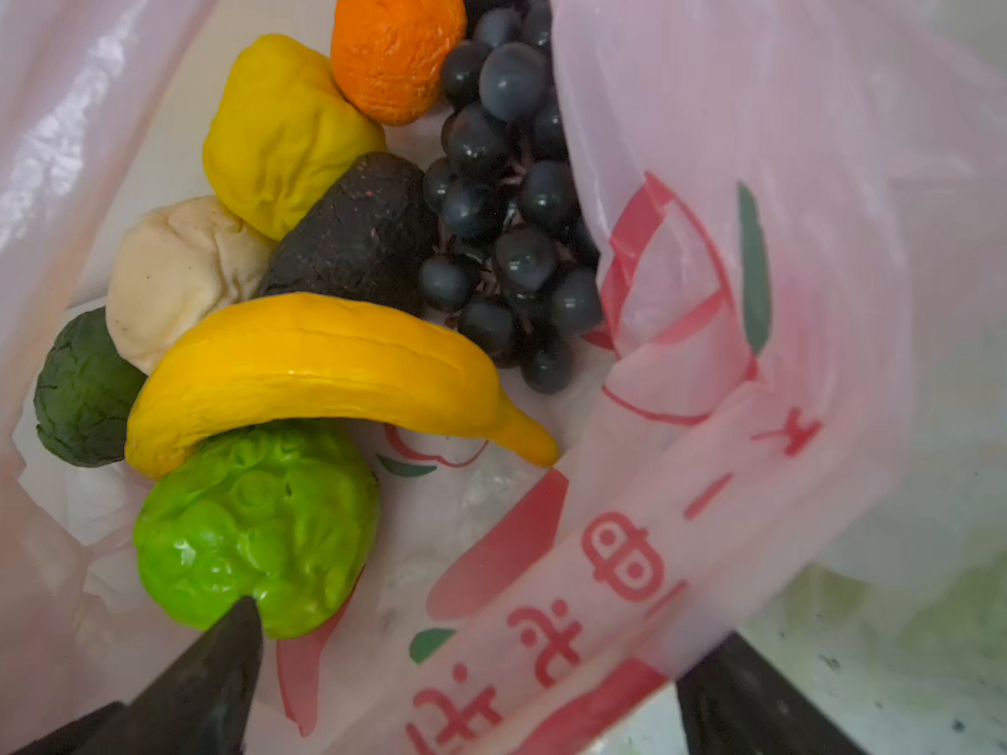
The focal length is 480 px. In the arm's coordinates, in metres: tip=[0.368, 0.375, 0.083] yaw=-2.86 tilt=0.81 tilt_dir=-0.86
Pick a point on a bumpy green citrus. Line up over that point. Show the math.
Bumpy green citrus: pixel (256, 523)
Spot straight below the gripper: (461, 628)
Gap right in the picture ≈ -0.068 m
Gap up in the picture ≈ 0.017 m
Picture right, in the arm's axes = (cos(yaw), sin(yaw)) = (cos(-2.86), sin(-2.86)) = (-0.961, -0.278)
Picture up, in the arm's axes = (-sin(yaw), cos(yaw)) = (0.278, -0.961)
Move = gap right × picture right + gap up × picture up = -0.068 × (-0.961, -0.278) + 0.017 × (0.278, -0.961) = (0.070, 0.003) m
New position = tip + move = (0.368, 0.375) + (0.070, 0.003) = (0.438, 0.378) m
Distance to move = √(0.070² + 0.003²) = 0.070 m
Lined up before the move (within 0.02 m)? 0.070 ≥ 0.02, so no
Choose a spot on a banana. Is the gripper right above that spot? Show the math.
Banana: pixel (316, 370)
Spot straight below the gripper: (461, 628)
Gap right in the picture ≈ -0.040 m
Gap up in the picture ≈ 0.053 m
Picture right, in the arm's axes = (cos(yaw), sin(yaw)) = (cos(-2.86), sin(-2.86)) = (-0.961, -0.278)
Picture up, in the arm's axes = (-sin(yaw), cos(yaw)) = (0.278, -0.961)
Move = gap right × picture right + gap up × picture up = -0.040 × (-0.961, -0.278) + 0.053 × (0.278, -0.961) = (0.053, -0.040) m
New position = tip + move = (0.368, 0.375) + (0.053, -0.040) = (0.421, 0.335) m
Distance to move = √(0.053² + (-0.040)²) = 0.066 m
Lined up (within 0.02 m)? 0.066 ≥ 0.02, so no
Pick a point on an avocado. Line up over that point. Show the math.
Avocado: pixel (361, 237)
Spot straight below the gripper: (461, 628)
Gap right in the picture ≈ -0.047 m
Gap up in the picture ≈ 0.101 m
Picture right, in the arm's axes = (cos(yaw), sin(yaw)) = (cos(-2.86), sin(-2.86)) = (-0.961, -0.278)
Picture up, in the arm's axes = (-sin(yaw), cos(yaw)) = (0.278, -0.961)
Move = gap right × picture right + gap up × picture up = -0.047 × (-0.961, -0.278) + 0.101 × (0.278, -0.961) = (0.073, -0.084) m
New position = tip + move = (0.368, 0.375) + (0.073, -0.084) = (0.441, 0.291) m
Distance to move = √(0.073² + (-0.084)²) = 0.111 m
Lined up before the move (within 0.02 m)? 0.111 ≥ 0.02, so no
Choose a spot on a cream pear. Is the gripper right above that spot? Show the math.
Cream pear: pixel (177, 278)
Spot straight below the gripper: (461, 628)
Gap right in the picture ≈ -0.119 m
Gap up in the picture ≈ 0.096 m
Picture right, in the arm's axes = (cos(yaw), sin(yaw)) = (cos(-2.86), sin(-2.86)) = (-0.961, -0.278)
Picture up, in the arm's axes = (-sin(yaw), cos(yaw)) = (0.278, -0.961)
Move = gap right × picture right + gap up × picture up = -0.119 × (-0.961, -0.278) + 0.096 × (0.278, -0.961) = (0.141, -0.059) m
New position = tip + move = (0.368, 0.375) + (0.141, -0.059) = (0.509, 0.316) m
Distance to move = √(0.141² + (-0.059)²) = 0.153 m
Lined up (within 0.02 m)? 0.153 ≥ 0.02, so no
